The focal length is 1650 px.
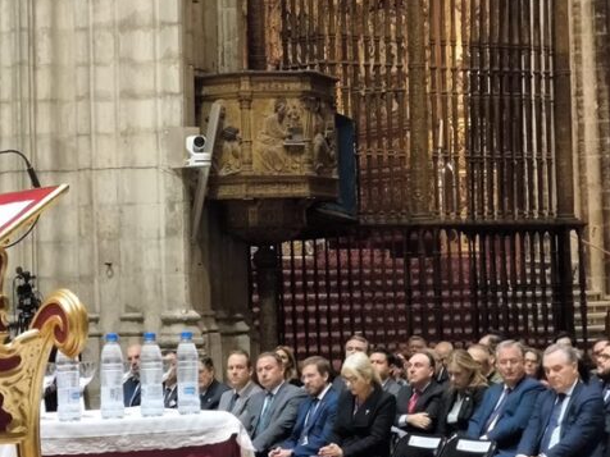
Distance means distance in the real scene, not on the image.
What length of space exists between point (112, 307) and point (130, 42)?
2393mm

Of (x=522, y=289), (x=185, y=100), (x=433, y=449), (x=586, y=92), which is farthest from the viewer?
(x=586, y=92)

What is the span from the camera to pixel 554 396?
10.2 m

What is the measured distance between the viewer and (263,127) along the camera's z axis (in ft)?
47.3

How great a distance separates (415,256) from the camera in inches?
662

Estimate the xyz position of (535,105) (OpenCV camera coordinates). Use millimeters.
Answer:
(2481, -1327, 17871)

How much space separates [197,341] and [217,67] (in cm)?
277

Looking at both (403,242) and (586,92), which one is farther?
(586,92)

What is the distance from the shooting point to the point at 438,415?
1094 centimetres

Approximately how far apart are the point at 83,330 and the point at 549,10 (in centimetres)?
1352

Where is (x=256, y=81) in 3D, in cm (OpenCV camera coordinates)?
(-42, -130, 1454)

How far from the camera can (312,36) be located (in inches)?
645

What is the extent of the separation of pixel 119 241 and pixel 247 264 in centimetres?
134

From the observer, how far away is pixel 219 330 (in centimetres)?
1511

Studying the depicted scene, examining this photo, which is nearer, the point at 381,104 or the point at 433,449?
the point at 433,449

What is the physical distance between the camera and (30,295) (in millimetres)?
14249

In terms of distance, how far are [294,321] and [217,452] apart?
9.44 m

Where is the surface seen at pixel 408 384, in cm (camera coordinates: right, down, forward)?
(74, 112, 1181)

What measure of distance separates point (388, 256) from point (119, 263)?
313 cm

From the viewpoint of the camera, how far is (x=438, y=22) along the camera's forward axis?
676 inches

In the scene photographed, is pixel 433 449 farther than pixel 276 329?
No

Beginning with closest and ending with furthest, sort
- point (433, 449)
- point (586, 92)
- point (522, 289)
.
point (433, 449) → point (522, 289) → point (586, 92)

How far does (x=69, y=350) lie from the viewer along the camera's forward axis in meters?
5.12
